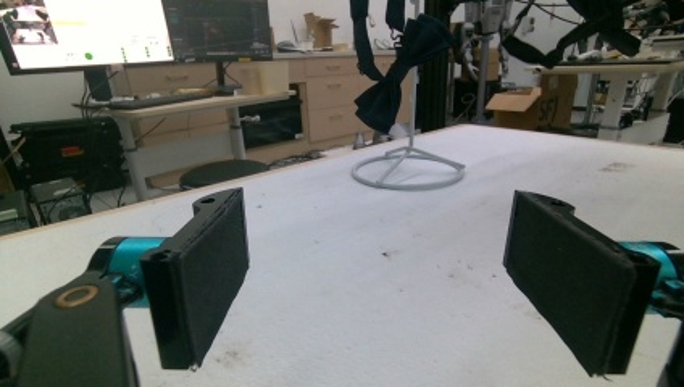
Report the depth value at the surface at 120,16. Estimated at 141.4 cm.
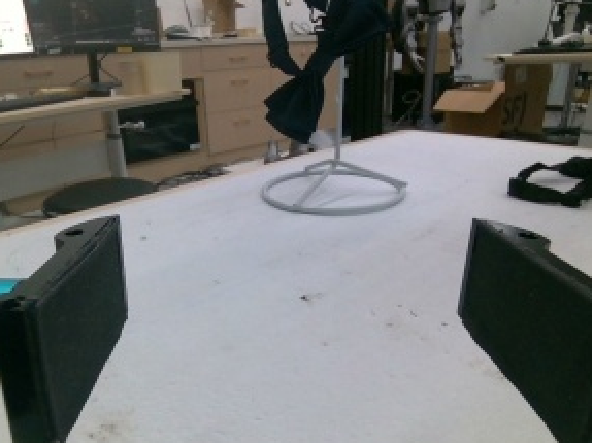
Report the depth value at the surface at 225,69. Estimated at 291.4 cm.
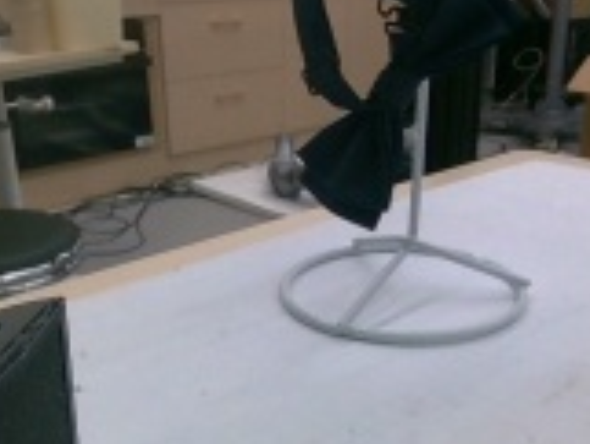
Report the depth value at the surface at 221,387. Estimated at 34.4 cm.
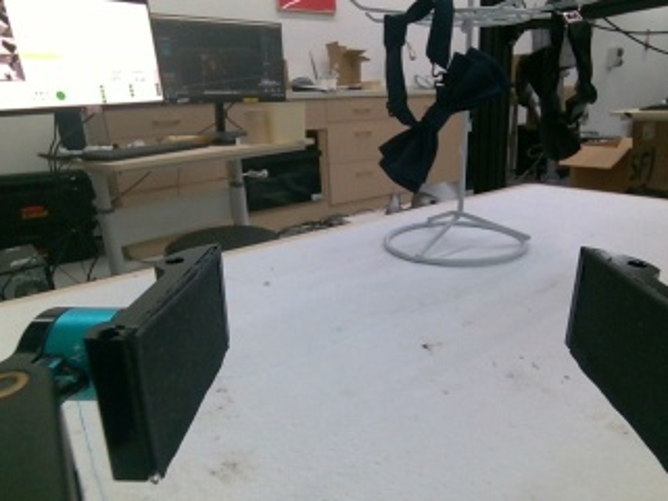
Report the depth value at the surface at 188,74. Estimated at 178.7 cm.
